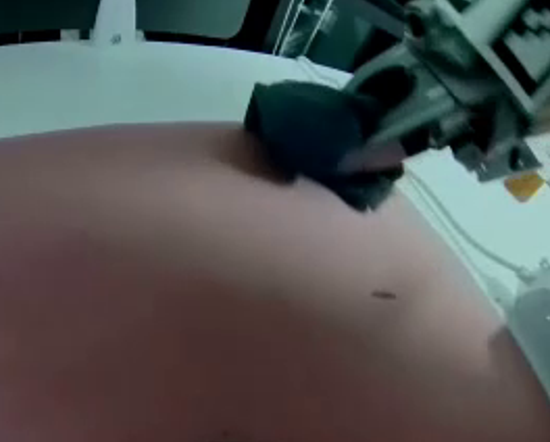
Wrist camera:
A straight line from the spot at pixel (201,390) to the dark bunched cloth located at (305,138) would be 15.6 cm long.
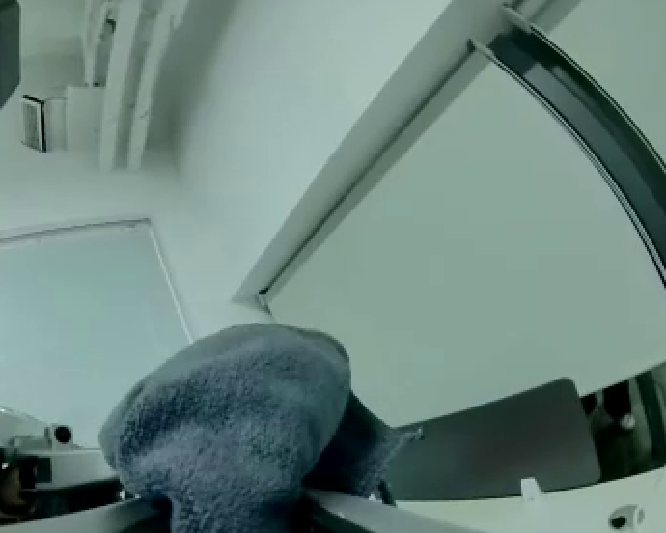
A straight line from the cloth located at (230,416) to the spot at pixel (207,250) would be 150.0 cm long.
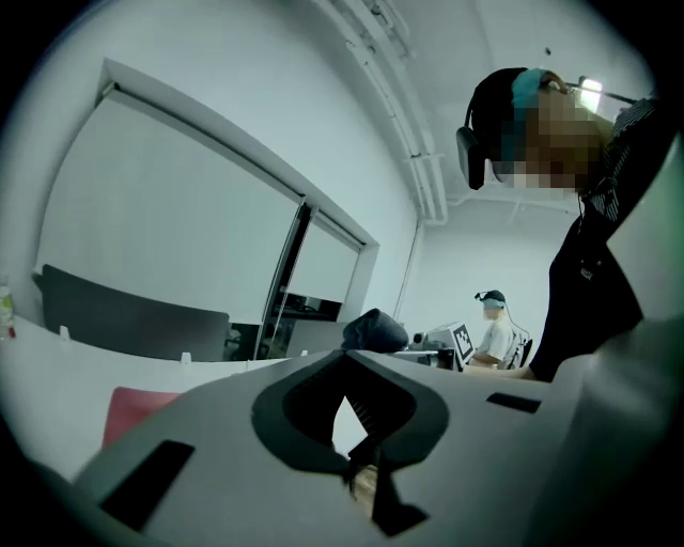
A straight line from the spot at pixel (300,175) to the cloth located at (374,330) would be 85.5 cm long.
